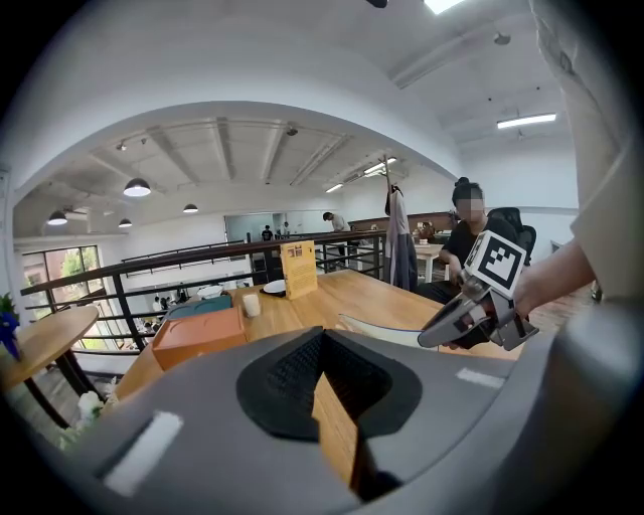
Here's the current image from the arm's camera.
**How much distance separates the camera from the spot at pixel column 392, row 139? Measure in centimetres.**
153.2cm

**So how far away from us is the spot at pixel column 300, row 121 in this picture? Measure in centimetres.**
119.4cm

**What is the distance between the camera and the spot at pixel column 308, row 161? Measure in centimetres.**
452.5cm

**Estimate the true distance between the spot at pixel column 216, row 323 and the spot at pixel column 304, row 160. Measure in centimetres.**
539.4cm

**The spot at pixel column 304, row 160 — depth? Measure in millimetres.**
4576mm

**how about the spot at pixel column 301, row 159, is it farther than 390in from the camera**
no

